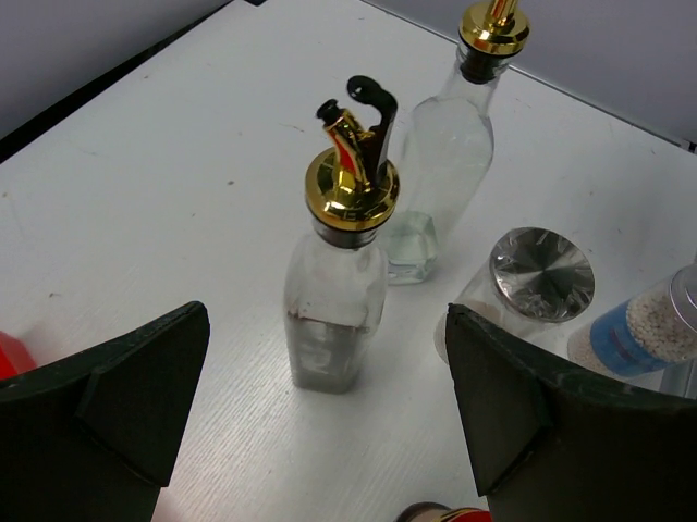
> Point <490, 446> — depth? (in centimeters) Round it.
~10 centimeters
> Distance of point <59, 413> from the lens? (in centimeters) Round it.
~7 centimeters
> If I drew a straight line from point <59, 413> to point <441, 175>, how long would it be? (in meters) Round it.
~0.26 meters
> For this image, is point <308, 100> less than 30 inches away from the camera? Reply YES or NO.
YES
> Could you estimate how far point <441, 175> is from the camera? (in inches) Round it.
~11 inches
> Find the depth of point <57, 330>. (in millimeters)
~384 millimeters
